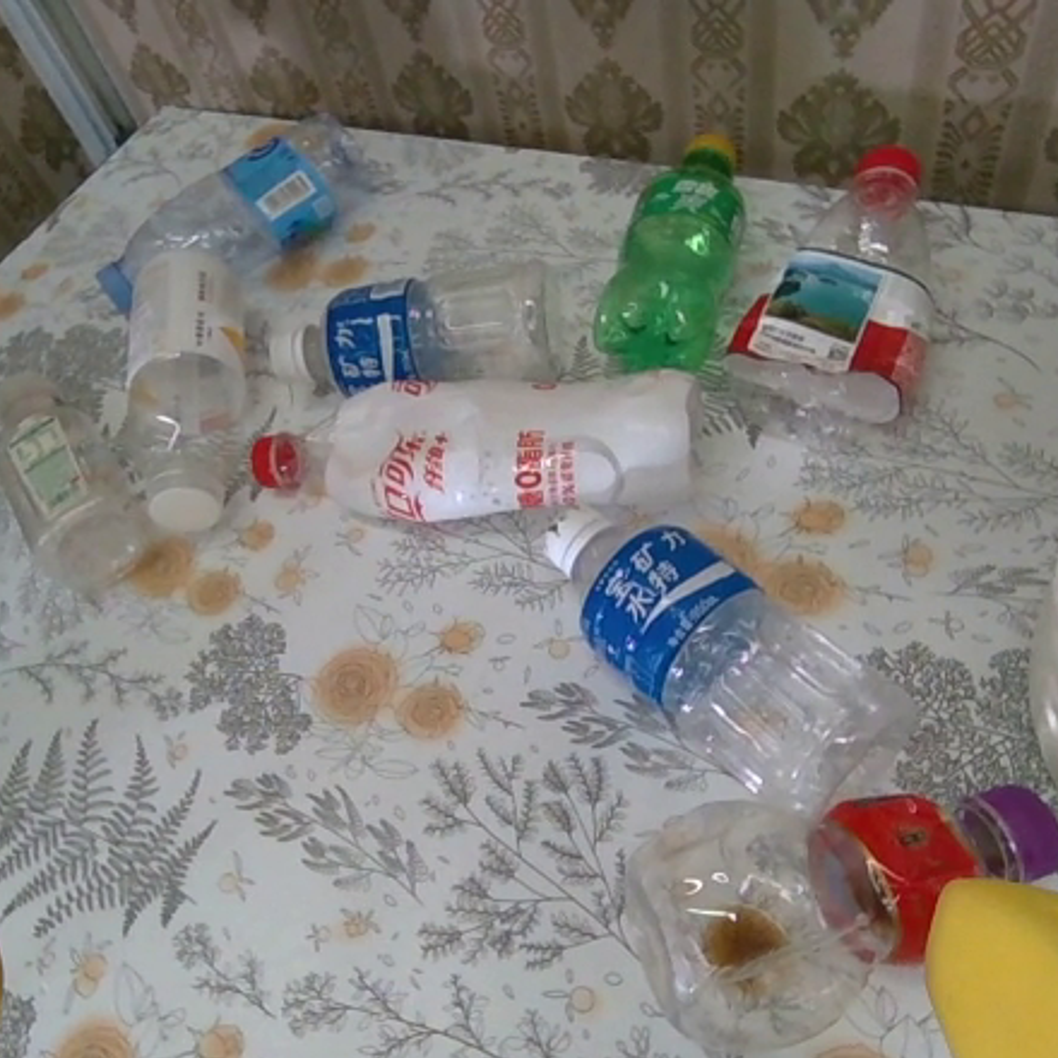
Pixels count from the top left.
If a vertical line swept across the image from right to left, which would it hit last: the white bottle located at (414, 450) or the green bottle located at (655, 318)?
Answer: the white bottle
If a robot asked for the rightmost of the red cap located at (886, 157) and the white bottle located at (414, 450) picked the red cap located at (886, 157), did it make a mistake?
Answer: no
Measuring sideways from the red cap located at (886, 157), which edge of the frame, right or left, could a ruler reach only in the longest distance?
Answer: left
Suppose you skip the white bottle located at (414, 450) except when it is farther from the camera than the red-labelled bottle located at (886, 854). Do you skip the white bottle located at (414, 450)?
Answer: no
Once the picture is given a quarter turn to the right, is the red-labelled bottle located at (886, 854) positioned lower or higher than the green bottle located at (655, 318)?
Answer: lower
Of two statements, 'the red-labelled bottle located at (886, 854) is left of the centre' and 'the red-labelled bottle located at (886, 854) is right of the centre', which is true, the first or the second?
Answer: the second
